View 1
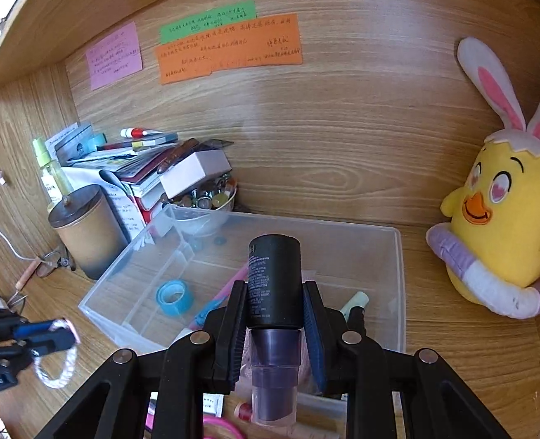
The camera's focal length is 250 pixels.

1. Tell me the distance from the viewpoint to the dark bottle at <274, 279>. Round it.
From the viewpoint of this photo, the dark bottle at <274, 279> is 11 cm away.
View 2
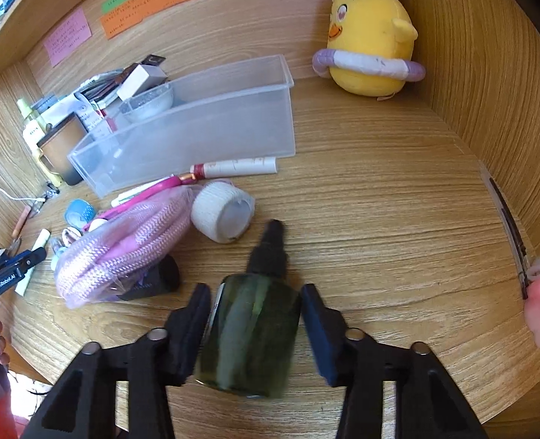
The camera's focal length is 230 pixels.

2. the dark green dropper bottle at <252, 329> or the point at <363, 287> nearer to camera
The nearer to the camera, of the dark green dropper bottle at <252, 329> and the point at <363, 287>, is the dark green dropper bottle at <252, 329>.
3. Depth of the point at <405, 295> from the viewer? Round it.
The distance from the camera to the point at <405, 295> is 11 cm.
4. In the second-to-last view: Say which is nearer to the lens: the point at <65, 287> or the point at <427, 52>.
Between the point at <65, 287> and the point at <427, 52>, the one closer to the camera is the point at <427, 52>.
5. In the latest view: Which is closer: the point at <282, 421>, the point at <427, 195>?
From the camera's viewpoint, the closer of the point at <282, 421> and the point at <427, 195> is the point at <282, 421>.
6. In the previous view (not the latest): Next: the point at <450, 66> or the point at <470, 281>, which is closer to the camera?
Depth-wise, of the point at <450, 66> and the point at <470, 281>, the nearer is the point at <470, 281>.
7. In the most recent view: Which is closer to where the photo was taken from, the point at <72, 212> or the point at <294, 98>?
Between the point at <72, 212> and the point at <294, 98>, the lens is nearest to the point at <72, 212>.
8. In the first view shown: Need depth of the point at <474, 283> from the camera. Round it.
The distance from the camera to the point at <474, 283> is 15 cm.
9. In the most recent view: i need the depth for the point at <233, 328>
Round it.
The distance from the camera to the point at <233, 328> is 8 cm.
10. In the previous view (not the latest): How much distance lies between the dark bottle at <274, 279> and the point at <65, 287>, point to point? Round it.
Measured in 3D, the distance from the dark bottle at <274, 279> to the point at <65, 287> is 39 cm.
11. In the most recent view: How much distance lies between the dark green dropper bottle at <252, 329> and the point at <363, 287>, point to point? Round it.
A string stretched from the dark green dropper bottle at <252, 329> to the point at <363, 287> would measure 7 cm.
